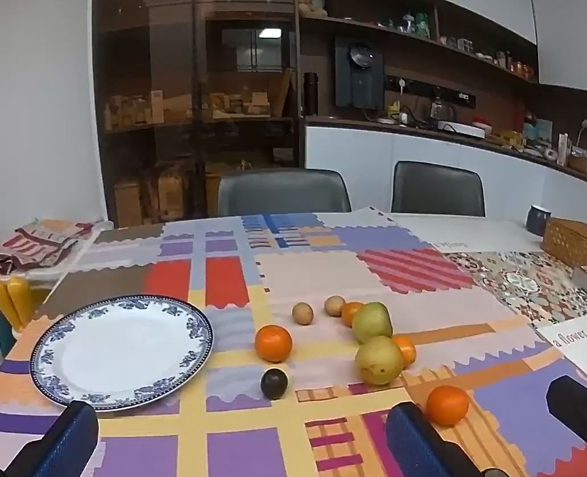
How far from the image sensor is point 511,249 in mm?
785

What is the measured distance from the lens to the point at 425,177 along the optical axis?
115.7 cm

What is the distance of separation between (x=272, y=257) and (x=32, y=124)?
5.278 feet

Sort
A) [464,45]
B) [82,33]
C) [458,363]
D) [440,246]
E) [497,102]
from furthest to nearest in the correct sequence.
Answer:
[497,102]
[464,45]
[82,33]
[440,246]
[458,363]

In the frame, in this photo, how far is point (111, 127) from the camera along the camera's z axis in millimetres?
1298

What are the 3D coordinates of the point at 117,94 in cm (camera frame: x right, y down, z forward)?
(-71.9, -66.0, 129.0)

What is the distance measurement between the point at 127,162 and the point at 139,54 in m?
0.494

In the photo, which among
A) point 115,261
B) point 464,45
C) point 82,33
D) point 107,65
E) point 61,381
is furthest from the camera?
point 464,45

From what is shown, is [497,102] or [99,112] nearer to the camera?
[99,112]

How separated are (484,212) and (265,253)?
937 mm

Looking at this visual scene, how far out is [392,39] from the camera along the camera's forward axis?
1602 mm

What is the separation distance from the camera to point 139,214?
1.467 m

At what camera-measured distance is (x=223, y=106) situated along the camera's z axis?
152.0cm

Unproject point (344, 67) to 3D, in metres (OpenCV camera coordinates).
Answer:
(0.283, -0.885, 1.643)

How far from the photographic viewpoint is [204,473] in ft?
0.710

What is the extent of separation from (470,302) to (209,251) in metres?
0.473

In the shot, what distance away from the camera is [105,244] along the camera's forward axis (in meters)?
0.683

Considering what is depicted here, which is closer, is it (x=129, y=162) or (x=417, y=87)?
(x=129, y=162)

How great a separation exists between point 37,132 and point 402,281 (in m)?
1.804

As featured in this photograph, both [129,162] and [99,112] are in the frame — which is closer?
[99,112]

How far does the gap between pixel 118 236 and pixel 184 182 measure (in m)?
0.802

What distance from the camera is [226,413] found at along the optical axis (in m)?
0.280

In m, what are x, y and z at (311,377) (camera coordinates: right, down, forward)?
(0.021, 0.139, 0.334)
